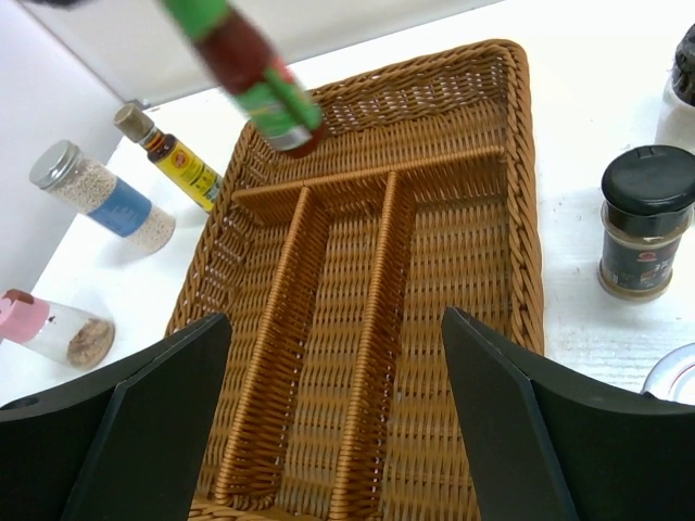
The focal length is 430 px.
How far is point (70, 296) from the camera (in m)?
0.58
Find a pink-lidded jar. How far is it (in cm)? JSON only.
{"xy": [68, 335], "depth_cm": 45.5}
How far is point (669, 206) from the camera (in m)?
0.19
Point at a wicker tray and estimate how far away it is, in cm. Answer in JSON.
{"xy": [333, 254], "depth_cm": 39.3}
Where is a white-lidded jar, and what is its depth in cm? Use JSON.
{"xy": [78, 179], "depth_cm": 44.6}
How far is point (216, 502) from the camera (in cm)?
27.1
